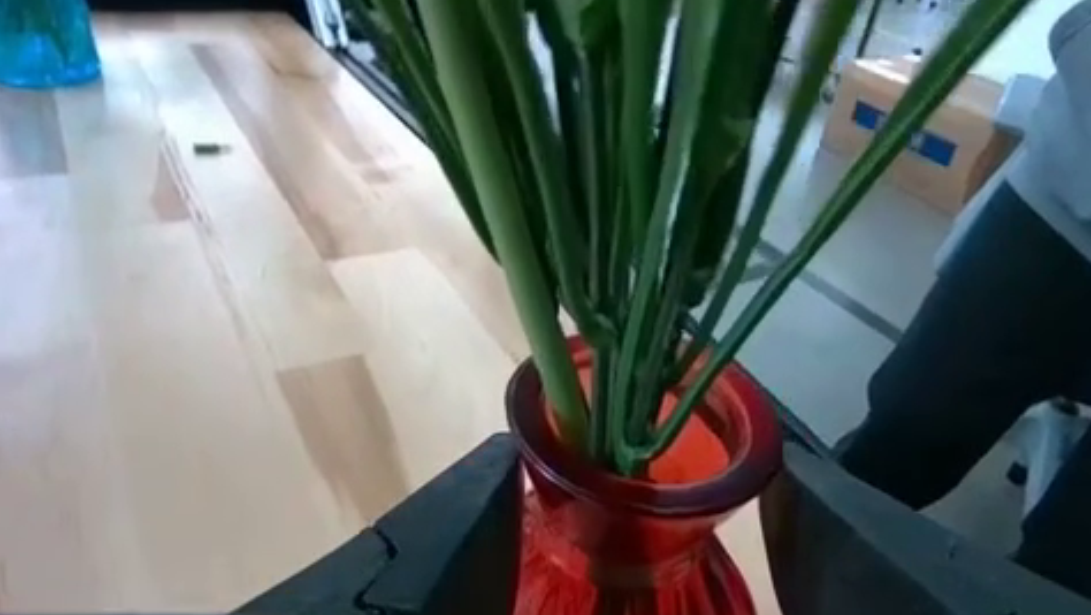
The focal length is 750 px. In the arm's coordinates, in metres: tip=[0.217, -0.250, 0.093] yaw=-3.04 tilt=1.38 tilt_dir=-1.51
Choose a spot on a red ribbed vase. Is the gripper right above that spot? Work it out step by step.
Red ribbed vase: pixel (634, 549)
Where the gripper would land: (653, 476)
Error right in the picture ≈ -0.005 m
Error up in the picture ≈ -0.016 m
Picture right, in the arm's axes = (cos(yaw), sin(yaw)) = (cos(-3.04), sin(-3.04)) = (-0.995, -0.101)
Picture up, in the arm's axes = (-sin(yaw), cos(yaw)) = (0.101, -0.995)
Move = error right * picture right + error up * picture up = -0.005 * (-0.995, -0.101) + (-0.016) * (0.101, -0.995) = (0.003, 0.016) m
New position = tip + move = (0.217, -0.250) + (0.003, 0.016) = (0.220, -0.234) m
Length of the move = sqrt(0.003^2 + 0.016^2) = 0.016 m
Lined up (within 0.02 m)? 0.016 < 0.02, so yes
